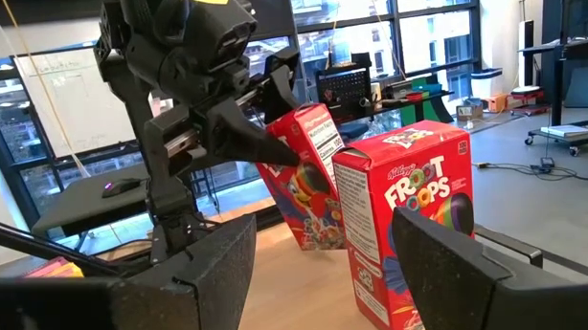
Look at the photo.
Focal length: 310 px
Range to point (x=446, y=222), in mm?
189 mm.
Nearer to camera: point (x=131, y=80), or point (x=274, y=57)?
Point (x=274, y=57).
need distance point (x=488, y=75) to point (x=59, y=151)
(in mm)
5315 mm.
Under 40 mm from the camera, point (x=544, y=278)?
Nope.
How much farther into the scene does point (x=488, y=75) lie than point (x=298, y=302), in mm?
4199 mm.
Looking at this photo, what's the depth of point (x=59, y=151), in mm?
2801 mm.
